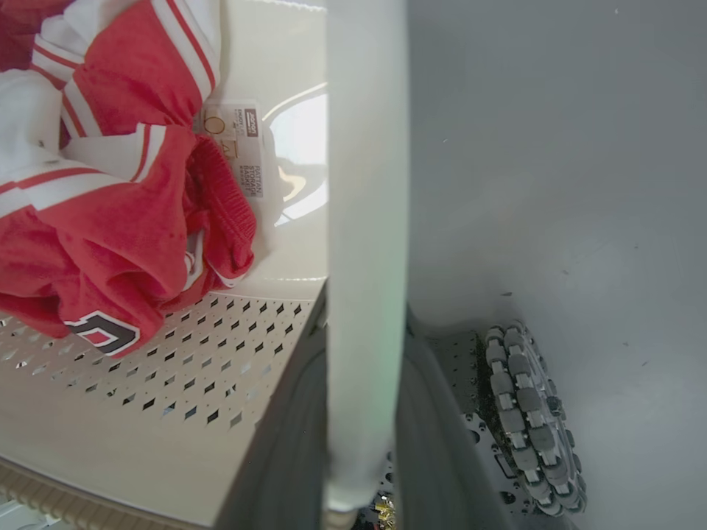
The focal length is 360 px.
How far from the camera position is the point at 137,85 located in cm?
20.0

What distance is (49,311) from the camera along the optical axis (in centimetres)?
18.5

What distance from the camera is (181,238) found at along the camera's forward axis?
0.20 meters

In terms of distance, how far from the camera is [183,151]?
0.20 metres

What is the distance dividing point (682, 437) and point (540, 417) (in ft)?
1.07

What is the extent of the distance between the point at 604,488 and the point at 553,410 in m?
0.29

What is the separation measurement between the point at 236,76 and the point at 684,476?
2.597 ft

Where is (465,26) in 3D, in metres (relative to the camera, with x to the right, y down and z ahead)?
(0.111, -0.237, 0.356)

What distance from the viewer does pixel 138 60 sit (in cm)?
19.8

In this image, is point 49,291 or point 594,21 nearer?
point 49,291

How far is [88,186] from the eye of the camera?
16.8 cm

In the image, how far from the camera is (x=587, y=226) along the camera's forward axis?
413 mm

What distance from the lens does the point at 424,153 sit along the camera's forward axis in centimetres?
41.8

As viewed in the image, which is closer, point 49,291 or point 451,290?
point 49,291

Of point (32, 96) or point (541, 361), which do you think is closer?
point (32, 96)

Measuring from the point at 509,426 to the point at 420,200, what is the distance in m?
0.27

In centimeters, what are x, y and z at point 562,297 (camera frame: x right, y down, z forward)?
(26.5, 4.2, 46.1)

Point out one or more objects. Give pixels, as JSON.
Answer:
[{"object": "paper label", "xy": [238, 147]}]
